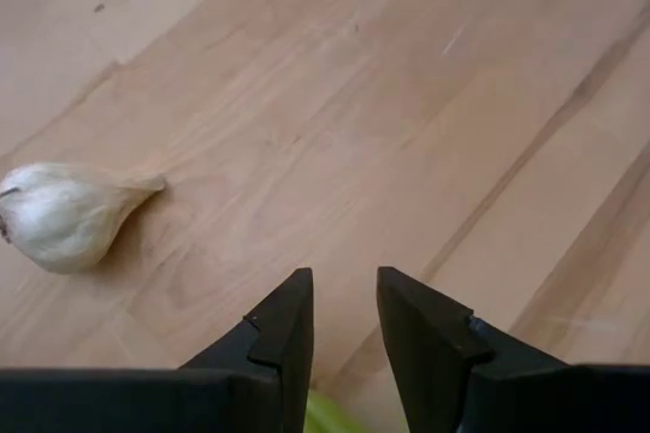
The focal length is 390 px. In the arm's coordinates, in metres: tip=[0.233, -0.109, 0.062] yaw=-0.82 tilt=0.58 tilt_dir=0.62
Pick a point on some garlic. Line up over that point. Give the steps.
Garlic: pixel (64, 203)
Going straight down, the gripper lands at: (314, 296)
Offset right in the picture ≈ -0.101 m
Offset up in the picture ≈ 0.034 m
Picture right, in the arm's axes = (cos(yaw), sin(yaw)) = (cos(-0.82), sin(-0.82)) = (0.682, -0.731)
Picture up, in the arm's axes = (-sin(yaw), cos(yaw)) = (0.731, 0.682)
Move = offset right · picture right + offset up · picture up = -0.101 · (0.682, -0.731) + 0.034 · (0.731, 0.682) = (-0.044, 0.097) m
Target = tip + move = (0.233, -0.109) + (-0.044, 0.097) = (0.189, -0.012) m
Distance to move = √((-0.044)² + 0.097²) = 0.107 m
Lined up before moving (within 0.02 m)? 0.107 ≥ 0.02, so no
